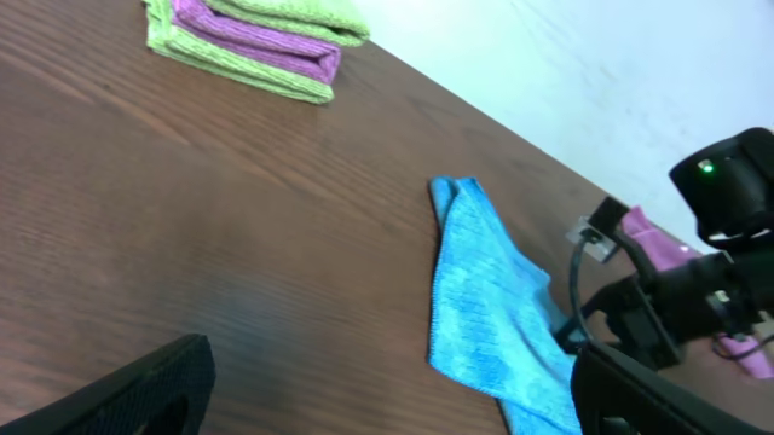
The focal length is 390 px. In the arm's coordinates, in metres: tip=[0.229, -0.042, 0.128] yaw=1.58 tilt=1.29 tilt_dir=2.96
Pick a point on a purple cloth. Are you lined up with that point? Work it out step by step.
Purple cloth: at (296, 53)
Where the gripper would land if it went straight down: below the image
Gap right in the image ~ -0.039 m
Gap up in the image ~ 0.301 m
Image right, in the arm's axes = (cos(yaw), sin(yaw)) = (cos(1.58), sin(1.58)) = (-0.009, 1.000)
Image up, in the arm's axes = (-sin(yaw), cos(yaw)) = (-1.000, -0.009)
Move = gap right * image right + gap up * image up = -0.039 * (-0.009, 1.000) + 0.301 * (-1.000, -0.009) = (-0.301, -0.042) m
Goal = tip + move = (0.229, -0.042) + (-0.301, -0.042) = (-0.072, -0.084) m
Length of the move = sqrt((-0.301)**2 + (-0.042)**2) = 0.304 m
Lined up (within 0.02 m)? 0.304 >= 0.02, so no
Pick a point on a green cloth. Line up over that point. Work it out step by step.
Green cloth: at (173, 42)
Where the gripper would land if it went straight down: below the image
Gap right in the image ~ -0.124 m
Gap up in the image ~ 0.260 m
Image right, in the arm's axes = (cos(yaw), sin(yaw)) = (cos(1.58), sin(1.58)) = (-0.009, 1.000)
Image up, in the arm's axes = (-sin(yaw), cos(yaw)) = (-1.000, -0.009)
Move = gap right * image right + gap up * image up = -0.124 * (-0.009, 1.000) + 0.260 * (-1.000, -0.009) = (-0.259, -0.126) m
Goal = tip + move = (0.229, -0.042) + (-0.259, -0.126) = (-0.030, -0.168) m
Length of the move = sqrt((-0.259)**2 + (-0.126)**2) = 0.288 m
Lined up already (within 0.02 m)? 0.288 >= 0.02, so no
